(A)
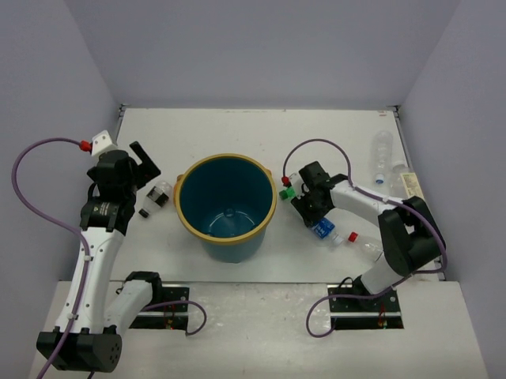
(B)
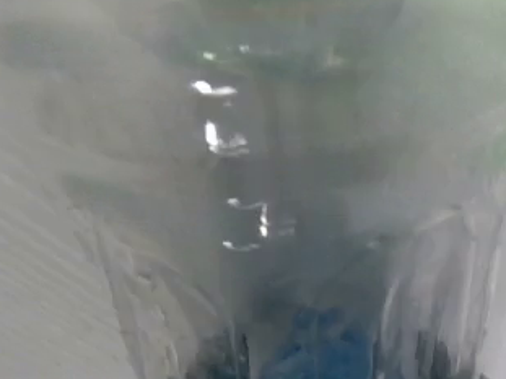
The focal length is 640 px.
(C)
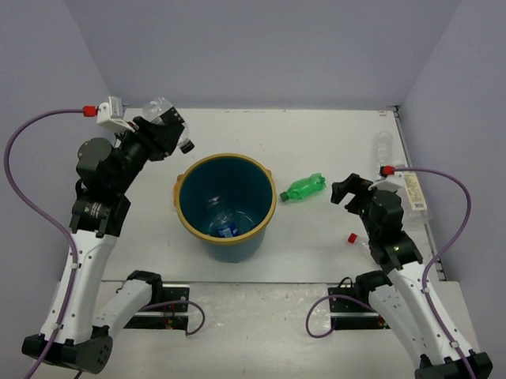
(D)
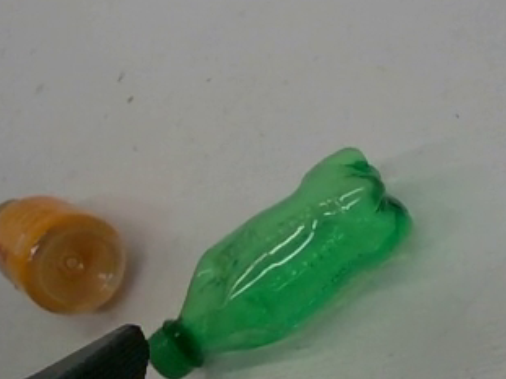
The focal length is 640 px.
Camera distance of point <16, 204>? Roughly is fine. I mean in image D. The distance between the camera and point <16, 204> comes out to 43 centimetres.
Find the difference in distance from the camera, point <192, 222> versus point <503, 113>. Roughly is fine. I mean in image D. Subtracting the depth of point <503, 113> from that of point <192, 222> gives 8 centimetres.
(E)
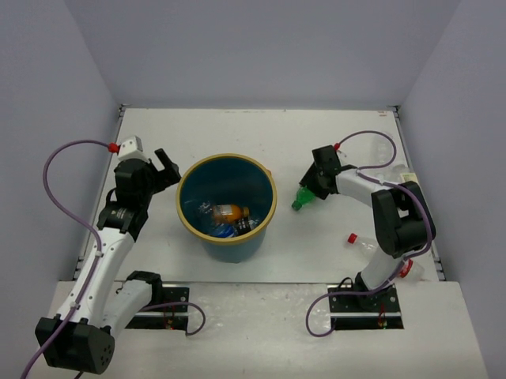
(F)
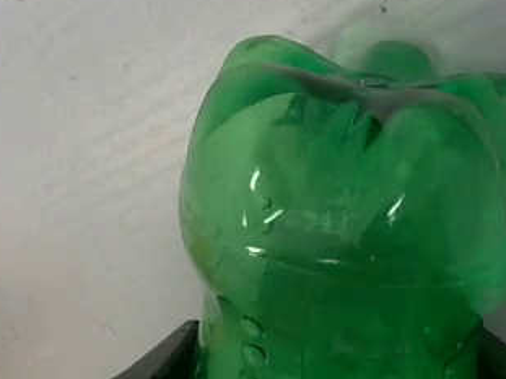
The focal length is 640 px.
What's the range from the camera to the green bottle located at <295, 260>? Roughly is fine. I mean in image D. The distance between the lens and the green bottle located at <295, 260> is 33 centimetres.
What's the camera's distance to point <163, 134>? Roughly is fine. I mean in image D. Judging by eye, point <163, 134> is 48 centimetres from the camera.
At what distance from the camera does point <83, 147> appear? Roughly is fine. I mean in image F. Point <83, 147> has a depth from the camera of 18 centimetres.
